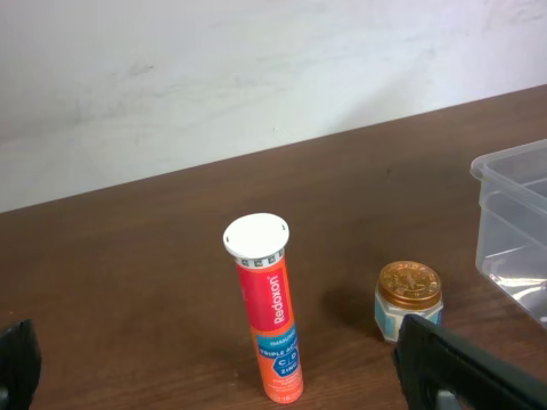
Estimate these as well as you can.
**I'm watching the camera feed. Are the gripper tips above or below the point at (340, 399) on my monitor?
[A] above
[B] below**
[A] above

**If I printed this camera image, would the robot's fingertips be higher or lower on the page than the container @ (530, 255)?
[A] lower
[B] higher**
[A] lower

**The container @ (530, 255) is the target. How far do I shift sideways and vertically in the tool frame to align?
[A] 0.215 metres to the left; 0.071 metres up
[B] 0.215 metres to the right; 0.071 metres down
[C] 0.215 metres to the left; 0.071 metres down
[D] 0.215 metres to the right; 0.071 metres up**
[B] 0.215 metres to the right; 0.071 metres down

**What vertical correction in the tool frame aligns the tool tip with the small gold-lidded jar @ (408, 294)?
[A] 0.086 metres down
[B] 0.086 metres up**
[A] 0.086 metres down

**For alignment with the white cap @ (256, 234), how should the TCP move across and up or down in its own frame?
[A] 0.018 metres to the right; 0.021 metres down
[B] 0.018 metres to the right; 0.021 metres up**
[A] 0.018 metres to the right; 0.021 metres down

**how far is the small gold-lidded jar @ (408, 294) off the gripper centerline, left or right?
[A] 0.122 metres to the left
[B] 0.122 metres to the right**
[B] 0.122 metres to the right

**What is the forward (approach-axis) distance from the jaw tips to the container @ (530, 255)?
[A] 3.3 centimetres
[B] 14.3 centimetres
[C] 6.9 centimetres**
[B] 14.3 centimetres

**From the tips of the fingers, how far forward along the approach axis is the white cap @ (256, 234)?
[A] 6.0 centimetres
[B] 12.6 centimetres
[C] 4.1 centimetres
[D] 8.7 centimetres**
[D] 8.7 centimetres

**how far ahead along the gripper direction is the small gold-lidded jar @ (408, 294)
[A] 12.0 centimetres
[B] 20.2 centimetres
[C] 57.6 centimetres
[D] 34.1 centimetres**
[A] 12.0 centimetres

